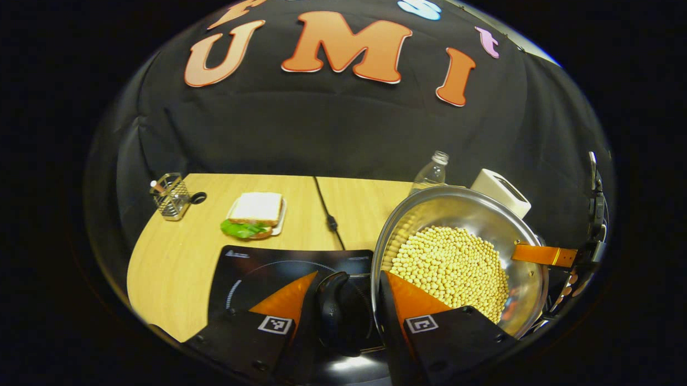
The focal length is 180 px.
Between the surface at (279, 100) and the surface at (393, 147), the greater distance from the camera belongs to the surface at (393, 147).
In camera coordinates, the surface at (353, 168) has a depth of 639 mm.
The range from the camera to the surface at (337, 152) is 585 mm.
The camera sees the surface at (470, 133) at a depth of 574 mm.
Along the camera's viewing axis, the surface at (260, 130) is 491 mm out.
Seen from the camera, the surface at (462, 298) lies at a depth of 131 mm.
